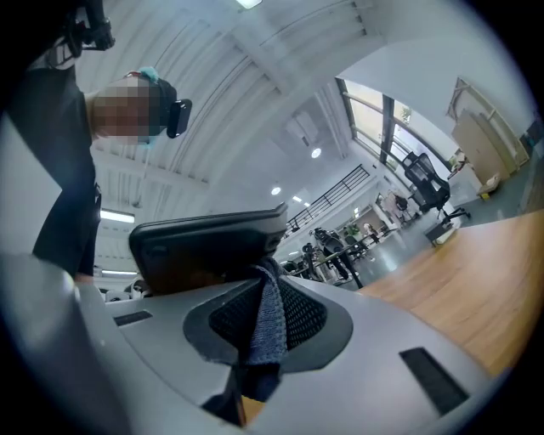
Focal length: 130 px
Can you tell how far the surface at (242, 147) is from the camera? approximately 1.61m
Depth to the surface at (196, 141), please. approximately 1.47m
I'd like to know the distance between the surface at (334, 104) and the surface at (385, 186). approximately 3.86m
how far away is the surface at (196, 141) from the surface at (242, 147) approximately 0.65m
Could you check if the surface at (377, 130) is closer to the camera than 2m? no
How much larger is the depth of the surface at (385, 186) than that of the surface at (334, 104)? approximately 0.99m
